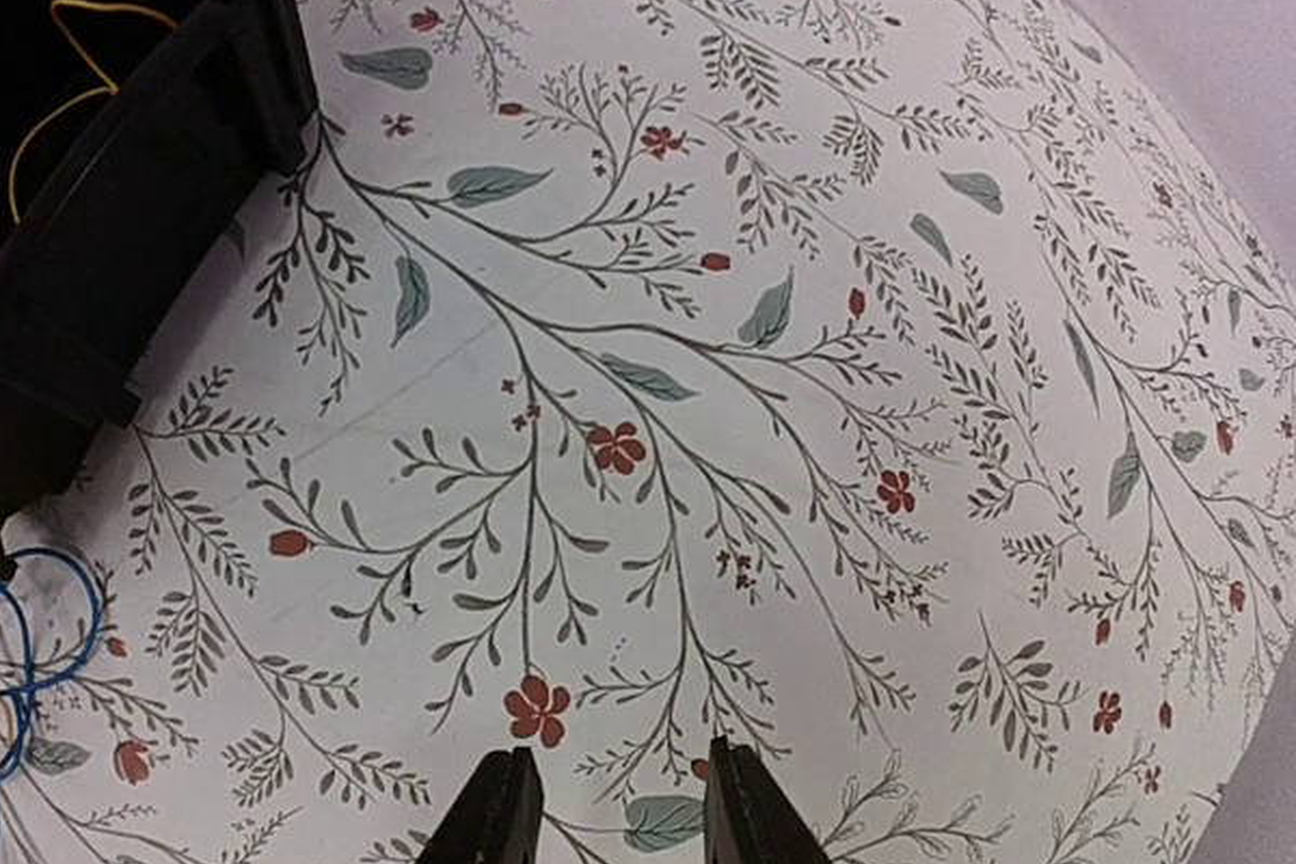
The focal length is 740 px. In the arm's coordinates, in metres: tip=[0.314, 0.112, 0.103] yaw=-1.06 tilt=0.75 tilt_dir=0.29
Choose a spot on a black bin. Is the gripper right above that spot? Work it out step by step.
Black bin: pixel (39, 309)
Spot straight below the gripper: (547, 700)
Error right in the image ≈ -0.116 m
Error up in the image ≈ 0.080 m
Image right, in the arm's axes = (cos(yaw), sin(yaw)) = (cos(-1.06), sin(-1.06)) = (0.489, -0.872)
Image up, in the arm's axes = (-sin(yaw), cos(yaw)) = (0.872, 0.489)
Move = error right × image right + error up × image up = -0.116 × (0.489, -0.872) + 0.080 × (0.872, 0.489) = (0.013, 0.140) m
Target = tip + move = (0.314, 0.112) + (0.013, 0.140) = (0.327, 0.252) m
Length of the move = √(0.013² + 0.140²) = 0.141 m
Lined up (within 0.02 m)? 0.141 ≥ 0.02, so no
